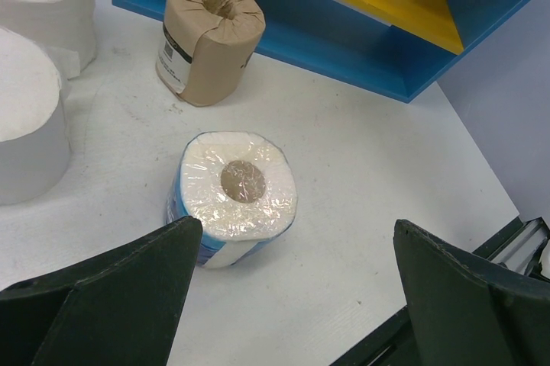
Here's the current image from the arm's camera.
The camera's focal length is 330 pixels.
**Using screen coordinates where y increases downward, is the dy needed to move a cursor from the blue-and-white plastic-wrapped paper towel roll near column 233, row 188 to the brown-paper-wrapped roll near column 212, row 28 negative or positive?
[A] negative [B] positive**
A

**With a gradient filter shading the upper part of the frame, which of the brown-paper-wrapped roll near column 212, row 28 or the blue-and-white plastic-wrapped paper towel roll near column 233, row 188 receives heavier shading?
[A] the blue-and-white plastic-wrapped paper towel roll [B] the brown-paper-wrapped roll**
B

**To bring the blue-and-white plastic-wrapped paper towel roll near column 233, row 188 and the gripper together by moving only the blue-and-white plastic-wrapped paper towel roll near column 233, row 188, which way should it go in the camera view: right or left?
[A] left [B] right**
B

